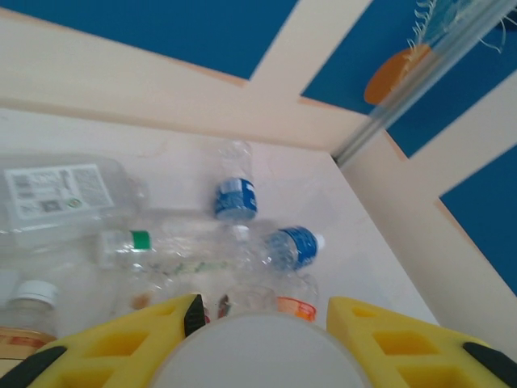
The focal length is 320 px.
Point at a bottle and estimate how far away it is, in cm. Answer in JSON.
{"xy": [236, 202], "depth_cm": 44.8}
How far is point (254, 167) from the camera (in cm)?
61.2
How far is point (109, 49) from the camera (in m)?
0.403
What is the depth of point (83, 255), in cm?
34.1
